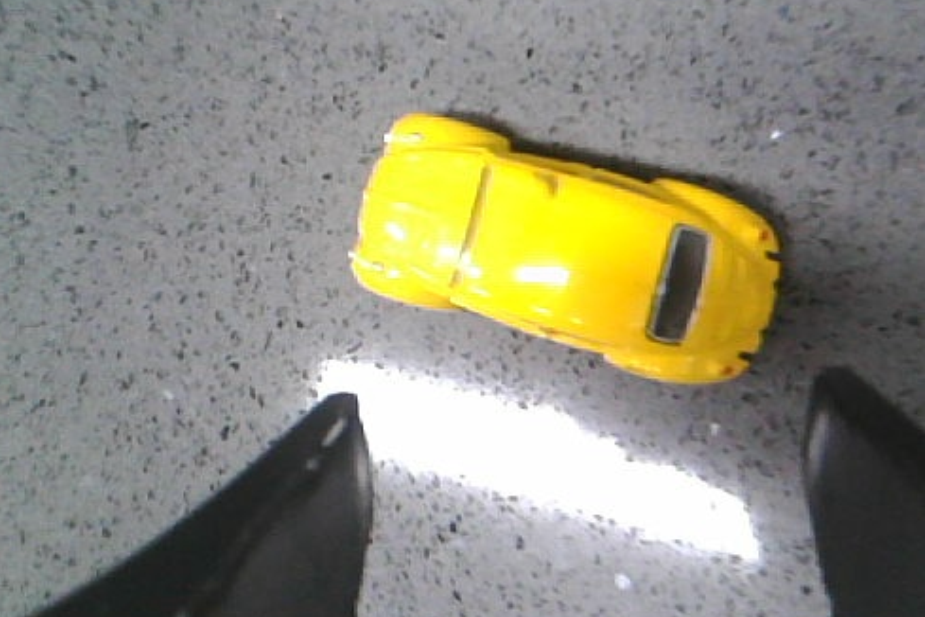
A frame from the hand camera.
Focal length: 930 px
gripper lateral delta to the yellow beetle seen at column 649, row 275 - Right: 0.012 m.
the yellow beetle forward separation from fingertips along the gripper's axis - 0.088 m.
